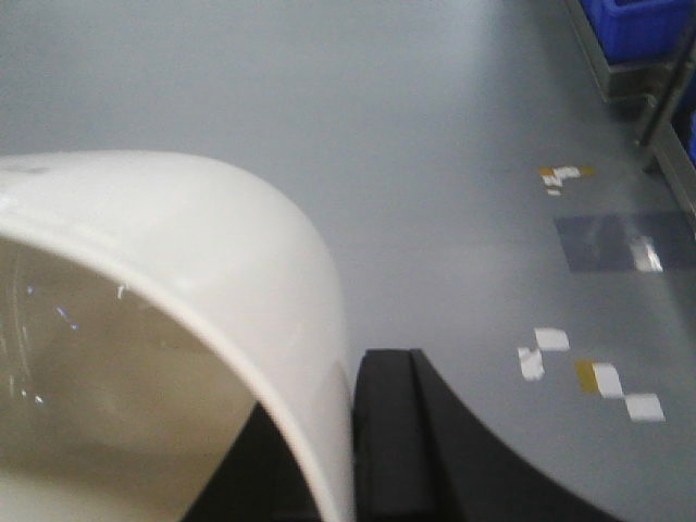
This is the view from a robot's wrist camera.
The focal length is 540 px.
So is the spot at pixel <383, 22> further from the camera than 5m, would you say? -> Nope
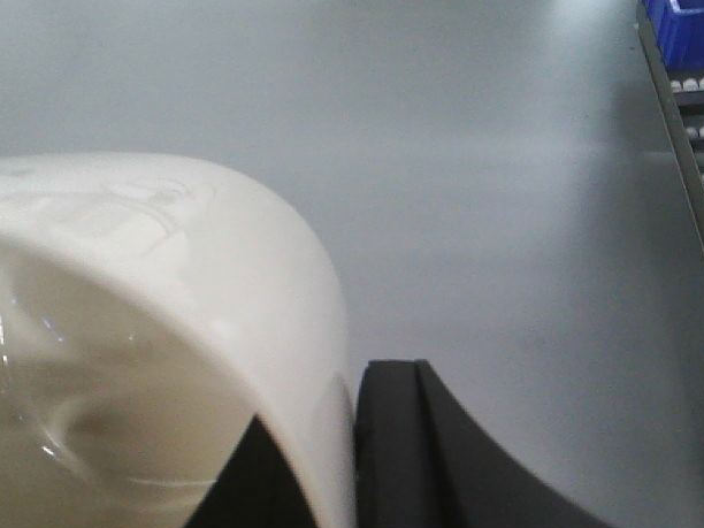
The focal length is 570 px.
So is the spot at pixel <220, 408> further from the camera than 0.1m, would you say? -> Yep
